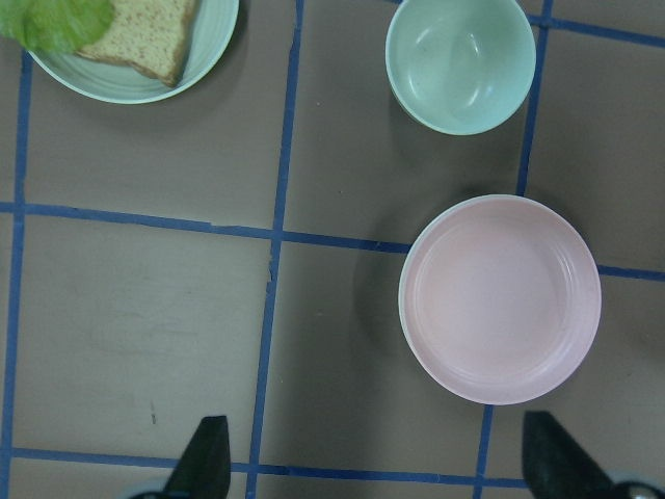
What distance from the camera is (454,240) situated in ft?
1.588

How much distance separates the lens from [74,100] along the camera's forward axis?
45.2 centimetres

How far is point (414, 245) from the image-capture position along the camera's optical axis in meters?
0.465

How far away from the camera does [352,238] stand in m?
0.487

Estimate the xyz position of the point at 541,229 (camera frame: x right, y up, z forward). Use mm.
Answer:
(207, 22, 482)

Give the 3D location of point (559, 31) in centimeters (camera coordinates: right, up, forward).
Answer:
(22.8, 22.3, 48.8)

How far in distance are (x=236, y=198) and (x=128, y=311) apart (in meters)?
0.153

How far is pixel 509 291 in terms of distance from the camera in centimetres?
49.8

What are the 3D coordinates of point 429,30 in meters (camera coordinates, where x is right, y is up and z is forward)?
(0.091, 0.213, 0.465)

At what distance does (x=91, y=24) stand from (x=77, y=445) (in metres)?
0.398

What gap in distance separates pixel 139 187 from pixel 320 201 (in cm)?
17.4

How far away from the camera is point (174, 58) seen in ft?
1.408

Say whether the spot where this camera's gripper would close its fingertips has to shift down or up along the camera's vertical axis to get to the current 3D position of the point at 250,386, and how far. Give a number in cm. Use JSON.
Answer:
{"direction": "down", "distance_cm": 7.9}

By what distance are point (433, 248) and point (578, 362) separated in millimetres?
182

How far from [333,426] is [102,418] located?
0.231m

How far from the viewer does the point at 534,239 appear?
1.604 ft

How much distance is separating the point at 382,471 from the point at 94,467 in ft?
0.965

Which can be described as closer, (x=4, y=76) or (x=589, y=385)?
(x=4, y=76)

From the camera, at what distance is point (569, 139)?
1.633 feet

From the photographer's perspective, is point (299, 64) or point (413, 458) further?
point (413, 458)

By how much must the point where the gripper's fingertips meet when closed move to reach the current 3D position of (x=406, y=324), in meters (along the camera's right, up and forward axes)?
(0.057, -0.014, 0.308)

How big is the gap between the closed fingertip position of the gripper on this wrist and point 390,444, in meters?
0.380

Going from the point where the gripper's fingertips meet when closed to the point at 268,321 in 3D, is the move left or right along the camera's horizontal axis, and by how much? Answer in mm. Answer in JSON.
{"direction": "left", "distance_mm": 80}

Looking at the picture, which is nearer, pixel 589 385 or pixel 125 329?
pixel 125 329

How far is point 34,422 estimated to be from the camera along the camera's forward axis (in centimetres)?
47.3
